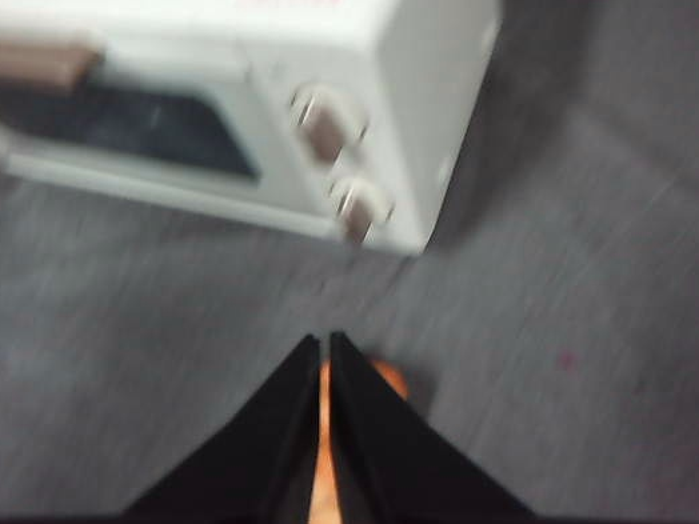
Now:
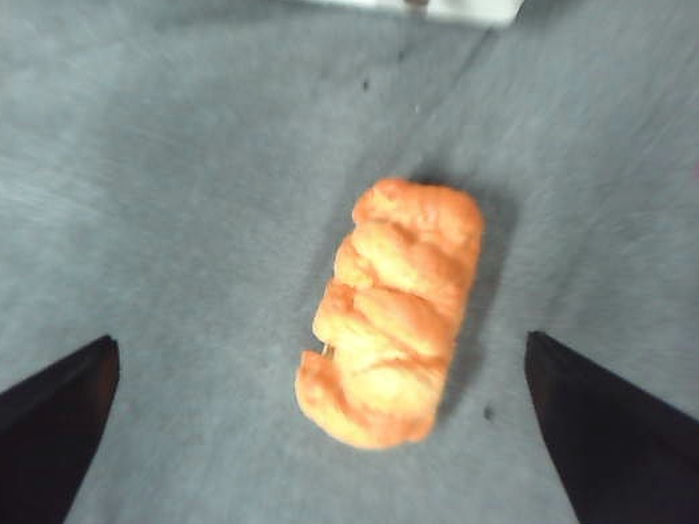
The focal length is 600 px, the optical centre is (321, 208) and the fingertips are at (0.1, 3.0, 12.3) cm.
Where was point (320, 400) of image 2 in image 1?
out of view
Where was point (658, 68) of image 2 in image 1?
[528, 286]
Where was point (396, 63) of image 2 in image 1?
[345, 272]
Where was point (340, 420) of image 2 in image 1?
out of view
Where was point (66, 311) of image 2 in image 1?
[62, 464]
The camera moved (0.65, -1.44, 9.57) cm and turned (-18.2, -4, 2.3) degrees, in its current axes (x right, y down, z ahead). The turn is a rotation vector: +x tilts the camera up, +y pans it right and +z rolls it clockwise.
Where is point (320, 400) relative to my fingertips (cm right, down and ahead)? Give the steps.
Same point in image 1: out of view, so can't triangulate
Depth by eye ≈ 23.4 cm
Right of the camera = (x − centre x) × depth / focal length = (320 − 321) × 23.4 / 600 = 0.0 cm
Down from the camera = (y − centre y) × depth / focal length = (400 − 208) × 23.4 / 600 = 7.5 cm
From the fingertips = (right, down, depth) − fingertips = (0.0, 7.5, 23.4) − (0.1, 3.0, 12.3) = (-0.1, 4.5, 11.1) cm
Is that point where the fingertips would close? no
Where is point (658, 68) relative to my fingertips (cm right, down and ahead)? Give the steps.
Same point in image 1: (528, 286)
Lens distortion: small
Corrected for the turn = (528, 286) rotated by (18.2, 4, -2.3) degrees = (578, 83)
Parallax in x = 578 − 658 = -80 px
Pixels from centre = 578 − 321 = 257 px
Depth = (focal length × move right − pixels from centre × move ahead) / parallax = (600 × 0.65 − 257 × 9.57) / (-80) = (390 − 2459.49) / (-80) = -2069.49 / (-80) = 25.9 cm
Right of the camera ≈ 14.4 cm
Down from the camera ≈ -6.0 cm
From the fingertips = (right, down, depth) − fingertips = (14.4, -6.0, 25.9) − (0.1, 3.0, 12.3) = (14.3, -9.0, 13.6) cm
Is that point where the fingertips would close? no
